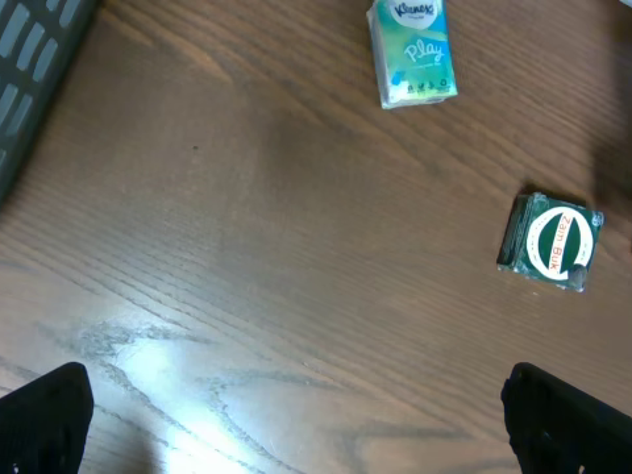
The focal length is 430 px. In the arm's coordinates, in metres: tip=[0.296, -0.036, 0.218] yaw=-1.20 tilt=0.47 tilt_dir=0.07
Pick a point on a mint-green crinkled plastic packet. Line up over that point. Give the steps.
Mint-green crinkled plastic packet: pixel (415, 73)
Where the gripper would land: (248, 279)
Gap right in the picture ≈ 0.115 m
Gap up in the picture ≈ 0.149 m
Picture right, in the arm's axes = (cos(yaw), sin(yaw)) = (cos(-1.20), sin(-1.20)) = (0.362, -0.932)
Picture up, in the arm's axes = (-sin(yaw), cos(yaw)) = (0.932, 0.362)
Move = gap right × picture right + gap up × picture up = 0.115 × (0.362, -0.932) + 0.149 × (0.932, 0.362) = (0.180, -0.053) m
New position = tip + move = (0.296, -0.036) + (0.180, -0.053) = (0.476, -0.089) m
Distance to move = √(0.180² + (-0.053)²) = 0.188 m
Lined up before moving (within 0.02 m)? 0.188 ≥ 0.02, so no
